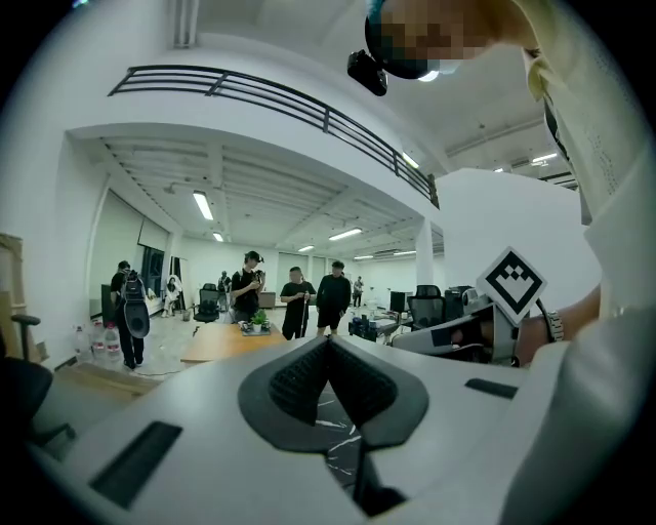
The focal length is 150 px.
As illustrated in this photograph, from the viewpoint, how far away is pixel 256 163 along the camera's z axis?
1.844 metres

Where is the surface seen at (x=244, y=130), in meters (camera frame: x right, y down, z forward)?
(-0.812, -1.260, 1.118)

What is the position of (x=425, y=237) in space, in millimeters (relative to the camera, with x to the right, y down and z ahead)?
(2040, -505, 2933)

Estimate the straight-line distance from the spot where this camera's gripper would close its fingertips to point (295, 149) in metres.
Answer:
1.827

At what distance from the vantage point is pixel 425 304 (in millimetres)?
1920

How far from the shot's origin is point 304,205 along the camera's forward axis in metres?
3.108

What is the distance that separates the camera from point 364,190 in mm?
2110

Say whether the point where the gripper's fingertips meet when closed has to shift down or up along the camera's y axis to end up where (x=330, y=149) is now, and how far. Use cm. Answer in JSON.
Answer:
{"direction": "up", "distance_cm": 142.0}

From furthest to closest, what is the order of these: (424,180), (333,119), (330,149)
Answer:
(424,180) > (333,119) > (330,149)

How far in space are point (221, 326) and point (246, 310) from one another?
45.0 cm

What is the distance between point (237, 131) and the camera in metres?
1.083

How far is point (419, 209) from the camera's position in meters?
2.756

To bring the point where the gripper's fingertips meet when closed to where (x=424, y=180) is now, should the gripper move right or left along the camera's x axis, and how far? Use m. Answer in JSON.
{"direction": "right", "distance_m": 2.533}

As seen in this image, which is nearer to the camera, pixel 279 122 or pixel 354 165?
pixel 279 122

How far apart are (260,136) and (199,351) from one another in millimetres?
2111

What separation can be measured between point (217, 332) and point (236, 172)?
2294 millimetres

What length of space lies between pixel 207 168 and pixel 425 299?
378.7cm

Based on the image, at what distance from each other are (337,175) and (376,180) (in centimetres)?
64.9

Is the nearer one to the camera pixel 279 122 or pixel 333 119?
pixel 279 122

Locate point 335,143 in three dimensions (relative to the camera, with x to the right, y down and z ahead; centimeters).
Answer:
(8.7, -151.2, 169.6)

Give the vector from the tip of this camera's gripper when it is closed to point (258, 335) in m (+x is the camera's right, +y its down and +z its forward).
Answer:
(-0.868, 0.863, 1.593)

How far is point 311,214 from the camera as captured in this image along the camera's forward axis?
138.54 inches

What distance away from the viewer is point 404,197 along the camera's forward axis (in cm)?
245.5

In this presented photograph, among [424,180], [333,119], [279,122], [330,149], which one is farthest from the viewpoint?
[424,180]

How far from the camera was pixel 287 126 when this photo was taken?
4.448ft

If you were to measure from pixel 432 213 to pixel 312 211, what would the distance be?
276.2cm
